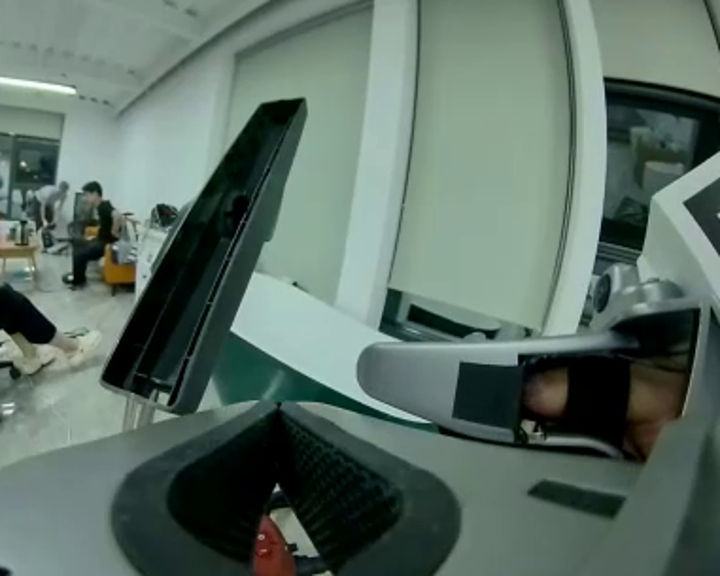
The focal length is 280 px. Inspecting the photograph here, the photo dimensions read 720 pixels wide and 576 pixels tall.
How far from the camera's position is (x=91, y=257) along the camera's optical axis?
6.516 feet

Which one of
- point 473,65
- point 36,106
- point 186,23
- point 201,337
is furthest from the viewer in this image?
point 36,106

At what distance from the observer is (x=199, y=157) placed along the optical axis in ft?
7.064

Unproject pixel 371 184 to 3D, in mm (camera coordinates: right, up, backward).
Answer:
(73, 529, -1435)

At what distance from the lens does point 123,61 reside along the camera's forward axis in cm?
212.3

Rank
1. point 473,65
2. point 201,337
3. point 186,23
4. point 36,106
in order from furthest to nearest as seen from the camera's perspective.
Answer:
point 36,106
point 186,23
point 473,65
point 201,337

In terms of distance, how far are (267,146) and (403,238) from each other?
139.9 centimetres

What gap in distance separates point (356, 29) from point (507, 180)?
138.1 centimetres

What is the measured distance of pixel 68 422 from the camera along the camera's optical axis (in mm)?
777

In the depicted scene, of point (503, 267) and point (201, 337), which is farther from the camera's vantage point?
point (503, 267)

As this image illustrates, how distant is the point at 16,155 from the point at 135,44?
8.948 ft

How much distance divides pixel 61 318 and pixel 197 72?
272.5 centimetres

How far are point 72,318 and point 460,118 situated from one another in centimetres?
292.3

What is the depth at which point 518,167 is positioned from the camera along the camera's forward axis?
1244mm

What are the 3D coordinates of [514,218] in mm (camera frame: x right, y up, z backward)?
(720, 302, -1287)

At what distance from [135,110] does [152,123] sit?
103.9 cm

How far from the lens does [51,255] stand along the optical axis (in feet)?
8.008

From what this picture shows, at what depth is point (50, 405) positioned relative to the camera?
0.783 m

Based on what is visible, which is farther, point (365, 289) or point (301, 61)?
point (301, 61)

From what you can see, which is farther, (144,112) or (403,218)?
(144,112)

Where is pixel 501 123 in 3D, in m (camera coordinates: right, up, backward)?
(0.715, 0.750, -1.245)

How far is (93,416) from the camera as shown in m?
0.882

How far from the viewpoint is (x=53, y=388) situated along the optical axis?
87.4cm
